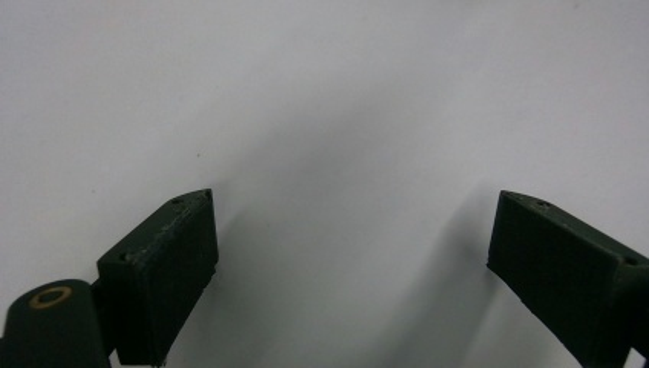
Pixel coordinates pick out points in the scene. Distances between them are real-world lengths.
The spot at pixel [487, 344] and the spot at pixel [345, 140] are 3.0 inches apart.
The distance between the lens and the spot at pixel [599, 193] is 4.3 inches.
The depth of the spot at pixel [487, 344] is 3.8 inches.
The range from the camera to the spot at pixel [179, 20] is 5.1 inches.
